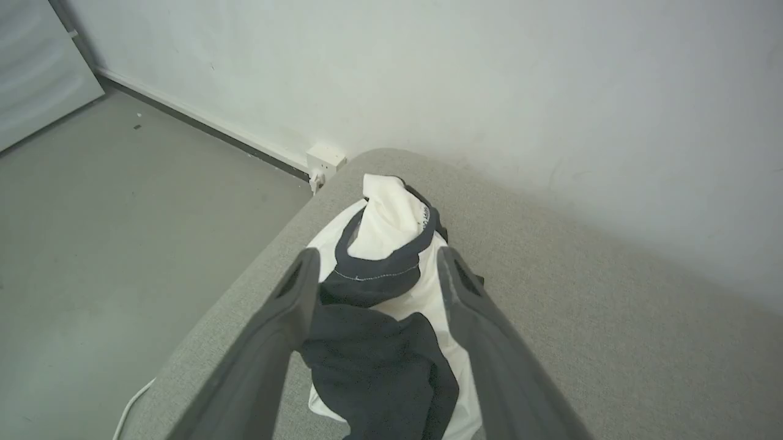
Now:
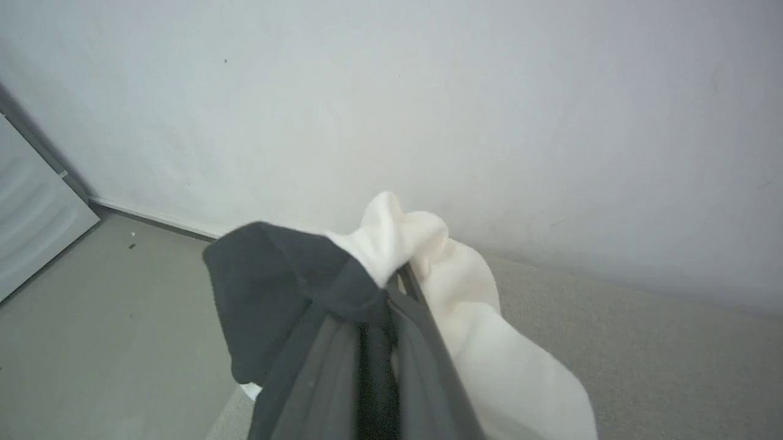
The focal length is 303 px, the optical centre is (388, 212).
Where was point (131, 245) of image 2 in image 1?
[136, 126]
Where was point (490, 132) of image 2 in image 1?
[549, 64]
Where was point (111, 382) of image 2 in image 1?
[111, 248]
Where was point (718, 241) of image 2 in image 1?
[720, 215]
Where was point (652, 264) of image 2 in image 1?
[652, 228]
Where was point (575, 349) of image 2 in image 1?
[578, 272]
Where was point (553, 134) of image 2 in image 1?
[609, 78]
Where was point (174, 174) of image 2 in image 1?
[196, 55]
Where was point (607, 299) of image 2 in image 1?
[611, 242]
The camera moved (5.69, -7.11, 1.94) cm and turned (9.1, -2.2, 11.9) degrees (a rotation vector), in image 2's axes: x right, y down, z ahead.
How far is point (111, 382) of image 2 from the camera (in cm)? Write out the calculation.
Same point in image 1: (111, 248)
Lens distortion: too large to triangulate
Estimated depth ~ 69.1 cm
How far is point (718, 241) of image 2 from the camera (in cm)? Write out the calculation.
Same point in image 1: (720, 215)
Lens distortion: too large to triangulate
Estimated depth ~ 37.5 cm
